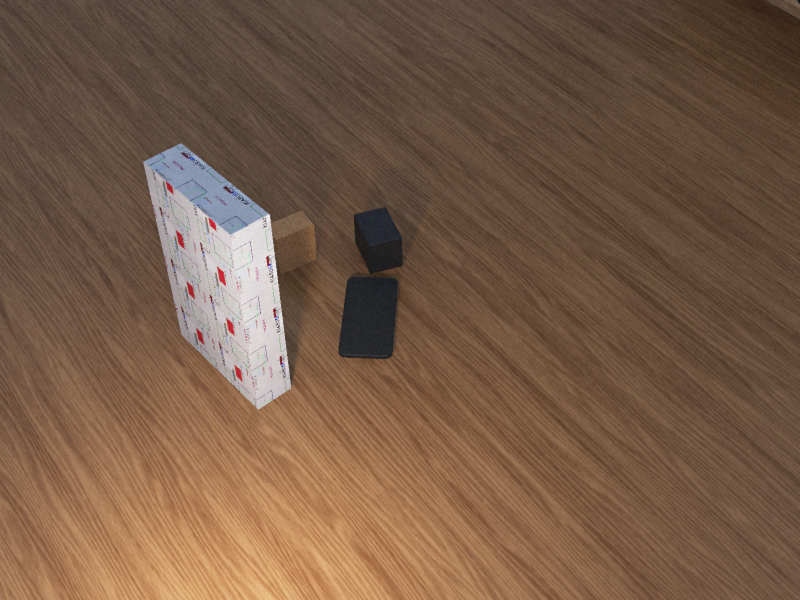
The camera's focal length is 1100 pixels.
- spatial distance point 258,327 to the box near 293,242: 0.28 m
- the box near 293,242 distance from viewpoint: 1.65 m
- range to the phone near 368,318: 1.60 m
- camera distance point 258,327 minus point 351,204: -0.40 m
